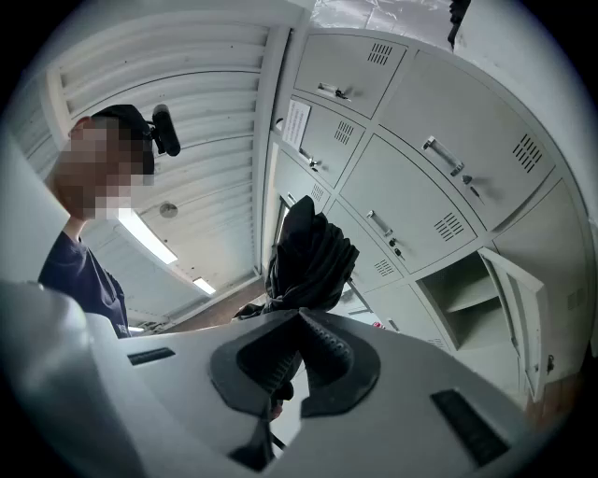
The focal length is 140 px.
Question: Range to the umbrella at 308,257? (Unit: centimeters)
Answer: Somewhere near 11.4cm.

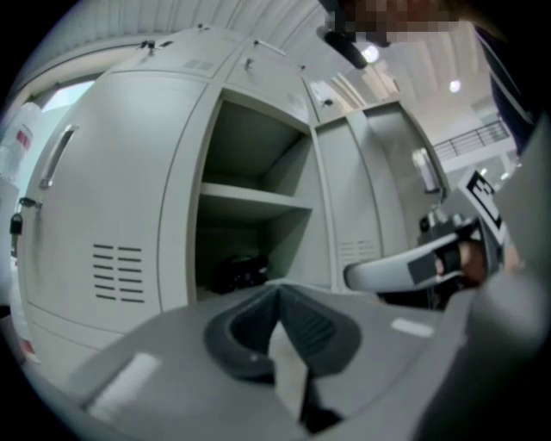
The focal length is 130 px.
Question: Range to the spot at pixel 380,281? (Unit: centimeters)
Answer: Somewhere near 8.4cm.

